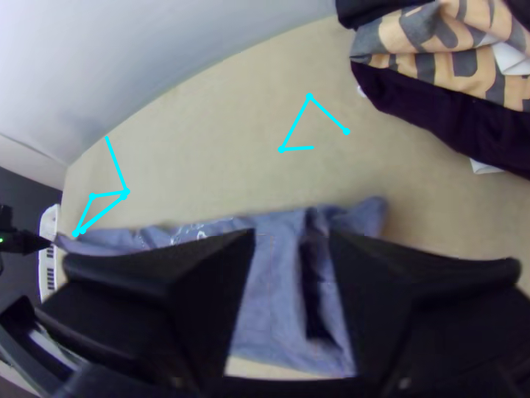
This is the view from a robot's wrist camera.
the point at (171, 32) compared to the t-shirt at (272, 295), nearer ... The t-shirt at (272, 295).
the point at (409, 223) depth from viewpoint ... 18.7 centimeters.
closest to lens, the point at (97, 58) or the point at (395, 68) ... The point at (395, 68).
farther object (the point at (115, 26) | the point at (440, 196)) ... The point at (115, 26).
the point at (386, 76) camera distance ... 16.3 centimeters.
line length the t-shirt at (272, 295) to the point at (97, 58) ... 60.0 centimeters.
